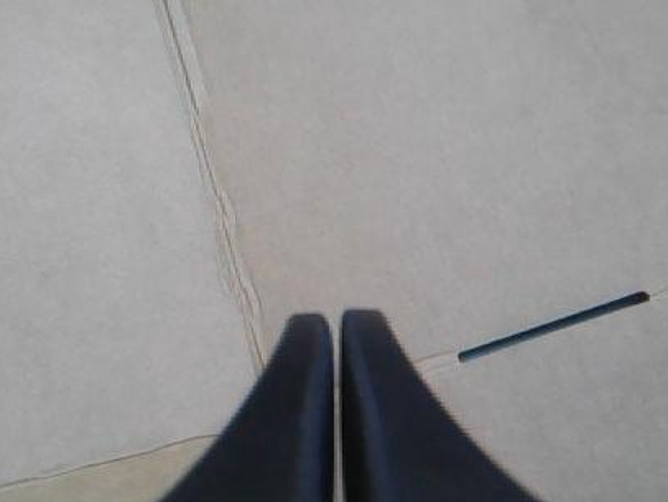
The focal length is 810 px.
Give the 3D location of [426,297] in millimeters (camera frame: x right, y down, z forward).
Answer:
(29, 14, 261)

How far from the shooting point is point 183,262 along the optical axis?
274 millimetres

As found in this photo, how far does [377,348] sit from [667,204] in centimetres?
19.1

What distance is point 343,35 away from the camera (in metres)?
0.304

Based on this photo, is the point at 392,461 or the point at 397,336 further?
the point at 397,336

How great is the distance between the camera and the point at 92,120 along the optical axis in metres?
0.301

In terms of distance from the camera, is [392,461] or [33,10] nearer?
[392,461]

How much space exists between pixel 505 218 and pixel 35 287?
158 mm

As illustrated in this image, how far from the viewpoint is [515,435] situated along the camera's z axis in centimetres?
24.2

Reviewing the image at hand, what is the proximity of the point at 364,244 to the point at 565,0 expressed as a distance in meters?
0.124

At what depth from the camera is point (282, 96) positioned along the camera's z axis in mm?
296

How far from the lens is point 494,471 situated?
8.0 cm

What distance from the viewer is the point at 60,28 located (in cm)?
31.9

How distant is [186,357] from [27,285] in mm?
63

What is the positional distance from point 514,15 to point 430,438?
0.247 metres

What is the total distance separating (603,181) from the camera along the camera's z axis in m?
0.270

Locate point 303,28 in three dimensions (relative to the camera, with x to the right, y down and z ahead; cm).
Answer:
(-1.2, -8.6, 30.8)

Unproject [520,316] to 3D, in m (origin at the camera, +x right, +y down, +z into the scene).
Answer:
(0.057, 0.020, 0.255)

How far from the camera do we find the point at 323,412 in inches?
3.61

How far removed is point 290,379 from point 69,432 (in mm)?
180

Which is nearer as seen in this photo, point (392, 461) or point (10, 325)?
point (392, 461)
